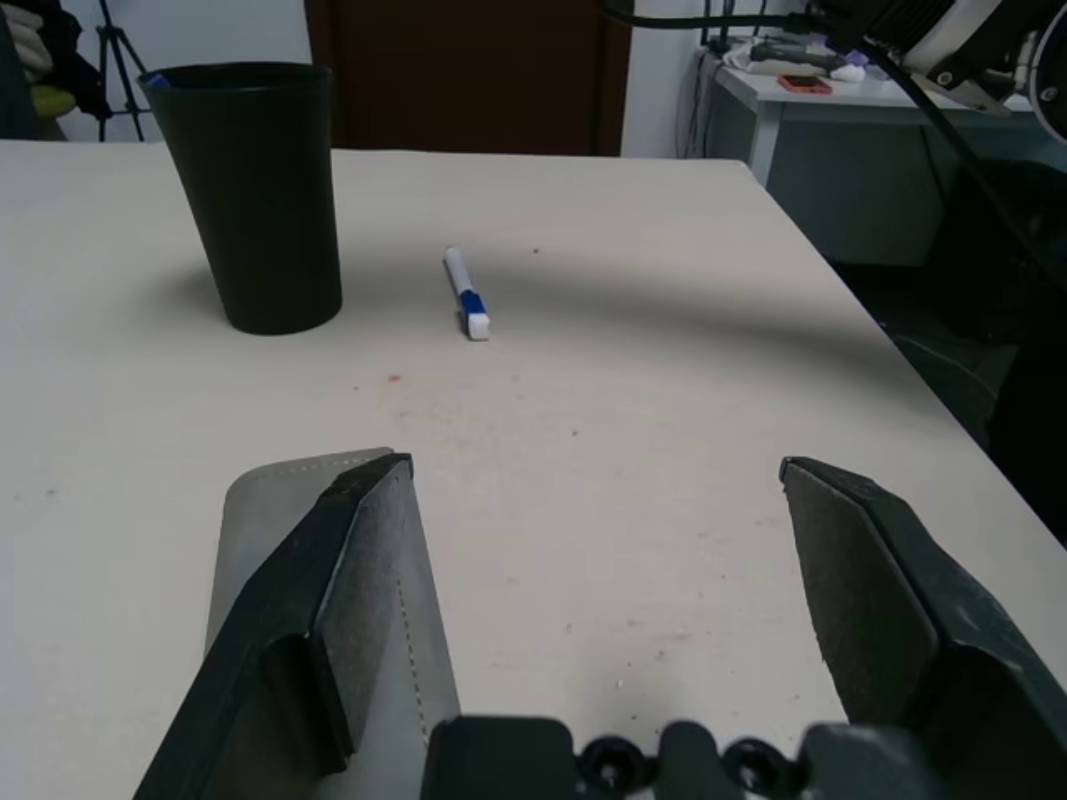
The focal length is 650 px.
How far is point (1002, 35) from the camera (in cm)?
23.1
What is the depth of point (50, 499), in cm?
23.0
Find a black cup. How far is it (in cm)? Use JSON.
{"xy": [245, 125], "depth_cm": 26.6}
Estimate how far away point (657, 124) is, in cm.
192.1
